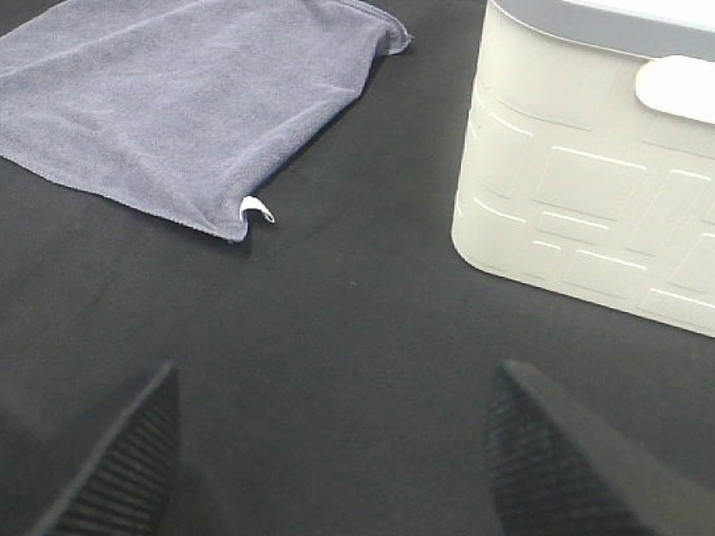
Could you estimate how far the spot at pixel column 432, row 4 is from the camera?
(a) 0.45 m
(b) 0.66 m
b

Could you estimate how far the spot at pixel column 353, row 11 is from the camera?
(a) 0.63 m
(b) 1.10 m
a

Could you estimate how far the spot at pixel column 223, row 481 is from the camera?
(a) 0.08 m
(b) 0.36 m
(c) 0.22 m
(d) 0.13 m
b

Could you estimate how far the spot at pixel column 620, row 67 is from the camera?
(a) 0.30 m
(b) 2.39 m
(c) 0.60 m
(d) 1.20 m
a

